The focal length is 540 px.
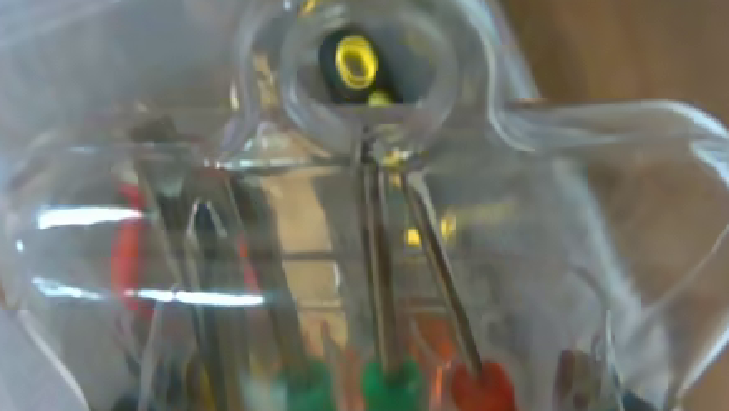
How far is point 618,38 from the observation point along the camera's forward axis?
277 millimetres

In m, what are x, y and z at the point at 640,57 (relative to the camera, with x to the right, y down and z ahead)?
(0.147, -0.079, 0.279)

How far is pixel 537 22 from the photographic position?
0.884ft

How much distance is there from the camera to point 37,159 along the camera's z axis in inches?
8.71

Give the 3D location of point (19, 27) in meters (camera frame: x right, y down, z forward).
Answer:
(-0.148, -0.077, 0.228)

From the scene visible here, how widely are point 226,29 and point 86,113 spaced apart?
69 mm

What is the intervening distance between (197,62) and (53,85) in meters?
0.06

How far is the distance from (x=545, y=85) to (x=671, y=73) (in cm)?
7.5

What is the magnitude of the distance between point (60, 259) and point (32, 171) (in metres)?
0.04

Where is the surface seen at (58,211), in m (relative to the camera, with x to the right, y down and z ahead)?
(-0.123, 0.002, 0.217)

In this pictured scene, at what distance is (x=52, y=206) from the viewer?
21.7cm

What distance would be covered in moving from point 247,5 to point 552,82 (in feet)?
0.50

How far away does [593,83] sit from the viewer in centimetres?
27.4

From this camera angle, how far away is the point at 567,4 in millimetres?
273

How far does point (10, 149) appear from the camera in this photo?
22.3 cm

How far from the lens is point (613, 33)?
0.908 ft

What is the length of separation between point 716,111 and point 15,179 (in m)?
0.34

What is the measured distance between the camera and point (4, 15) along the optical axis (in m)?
0.23
